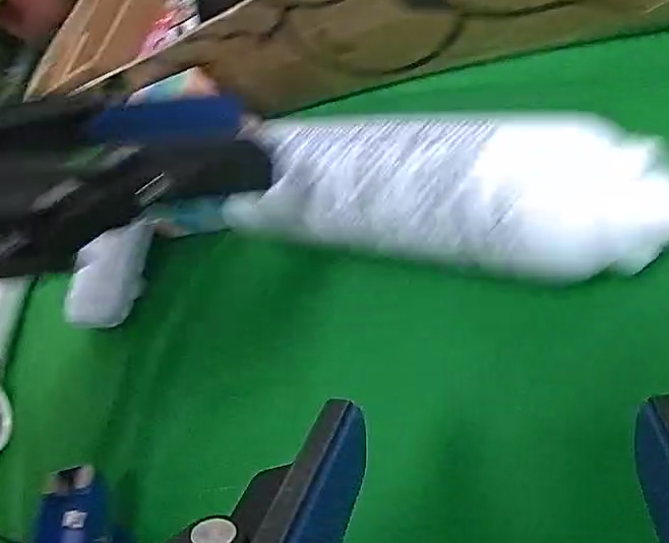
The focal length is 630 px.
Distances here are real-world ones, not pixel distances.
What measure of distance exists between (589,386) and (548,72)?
0.112 meters

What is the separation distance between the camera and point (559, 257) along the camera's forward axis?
6.05 inches

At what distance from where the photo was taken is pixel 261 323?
0.250m

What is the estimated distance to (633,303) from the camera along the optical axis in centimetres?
15.2

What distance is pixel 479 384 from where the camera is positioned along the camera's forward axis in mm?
176

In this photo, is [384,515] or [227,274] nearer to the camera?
[384,515]

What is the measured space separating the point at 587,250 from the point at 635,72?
72 millimetres

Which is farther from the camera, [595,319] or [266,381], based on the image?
[266,381]

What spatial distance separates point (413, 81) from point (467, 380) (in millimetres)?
127

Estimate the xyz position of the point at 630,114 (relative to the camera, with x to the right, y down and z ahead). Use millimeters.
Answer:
(89, -49, 173)

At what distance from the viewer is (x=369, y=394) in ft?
0.663

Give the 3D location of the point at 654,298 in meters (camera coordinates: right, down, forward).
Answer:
(0.083, 0.008, 0.149)

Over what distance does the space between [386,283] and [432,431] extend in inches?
2.20

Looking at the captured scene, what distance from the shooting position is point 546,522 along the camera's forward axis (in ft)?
0.482

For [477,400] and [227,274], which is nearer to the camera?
[477,400]

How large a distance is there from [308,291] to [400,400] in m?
0.064

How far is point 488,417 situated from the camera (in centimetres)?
17.0

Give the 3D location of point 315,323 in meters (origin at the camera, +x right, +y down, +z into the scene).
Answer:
(-0.007, 0.019, 0.231)

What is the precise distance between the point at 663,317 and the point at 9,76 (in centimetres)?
97.1

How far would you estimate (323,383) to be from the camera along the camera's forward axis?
0.217 metres

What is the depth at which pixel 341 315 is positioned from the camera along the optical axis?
0.731ft
